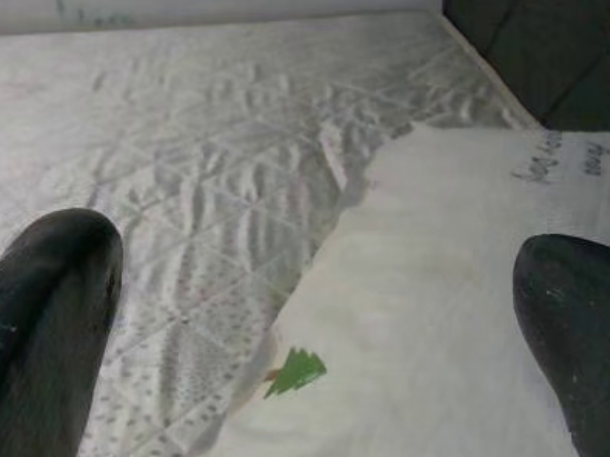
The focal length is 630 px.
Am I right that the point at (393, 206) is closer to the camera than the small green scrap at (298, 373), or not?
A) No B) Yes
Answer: A
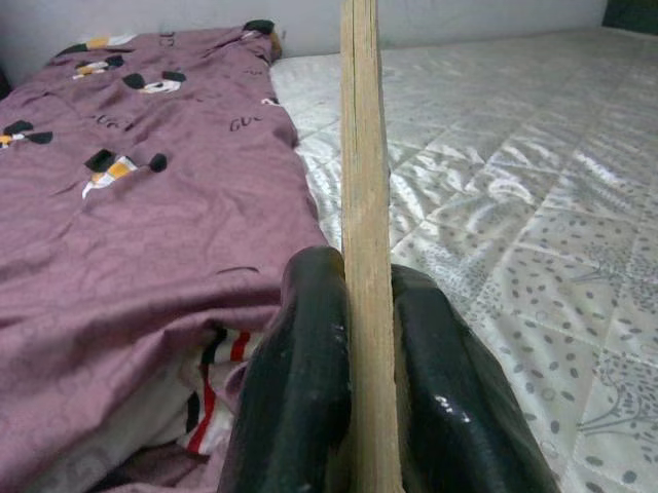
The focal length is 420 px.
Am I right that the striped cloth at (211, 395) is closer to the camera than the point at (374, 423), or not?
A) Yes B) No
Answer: B
